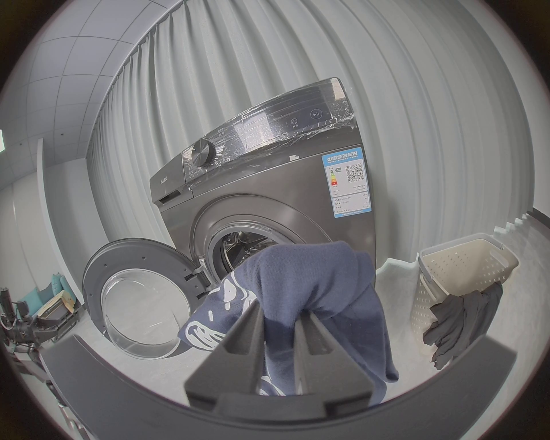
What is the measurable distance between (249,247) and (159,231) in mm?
1210

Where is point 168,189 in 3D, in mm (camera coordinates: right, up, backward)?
(-301, 86, -360)

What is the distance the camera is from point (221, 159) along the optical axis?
0.914 ft

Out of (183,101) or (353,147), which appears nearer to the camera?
(353,147)

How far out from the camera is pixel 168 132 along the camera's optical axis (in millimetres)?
876

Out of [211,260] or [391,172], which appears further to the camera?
[391,172]

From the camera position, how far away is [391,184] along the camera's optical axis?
688 mm

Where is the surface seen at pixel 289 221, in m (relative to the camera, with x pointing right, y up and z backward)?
(0.028, -0.004, -0.297)

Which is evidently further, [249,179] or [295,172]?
[249,179]

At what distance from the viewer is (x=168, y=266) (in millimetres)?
373

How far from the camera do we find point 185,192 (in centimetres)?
35.0

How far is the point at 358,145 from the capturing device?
20.3 cm

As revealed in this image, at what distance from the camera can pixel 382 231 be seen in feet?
2.384

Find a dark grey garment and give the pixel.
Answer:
(459,327)

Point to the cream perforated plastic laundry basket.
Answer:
[470, 263]

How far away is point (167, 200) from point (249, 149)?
0.323 meters

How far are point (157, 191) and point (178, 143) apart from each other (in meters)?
0.769

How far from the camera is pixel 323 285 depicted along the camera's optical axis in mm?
71

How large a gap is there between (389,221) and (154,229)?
2053 mm
